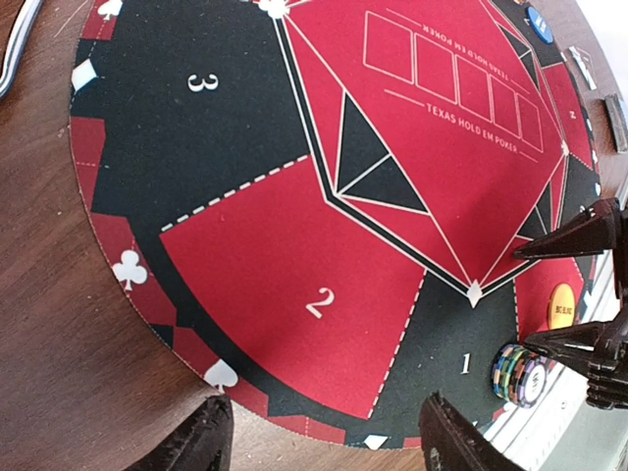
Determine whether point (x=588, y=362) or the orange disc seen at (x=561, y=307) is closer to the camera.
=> point (x=588, y=362)
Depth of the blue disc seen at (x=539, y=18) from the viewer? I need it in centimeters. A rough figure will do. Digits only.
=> 27
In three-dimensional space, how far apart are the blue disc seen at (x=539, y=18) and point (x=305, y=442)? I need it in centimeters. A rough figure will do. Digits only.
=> 46
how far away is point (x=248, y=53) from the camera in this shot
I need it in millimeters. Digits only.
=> 142
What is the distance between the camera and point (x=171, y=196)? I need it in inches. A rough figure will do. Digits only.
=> 5
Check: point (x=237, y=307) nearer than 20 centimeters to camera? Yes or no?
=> yes
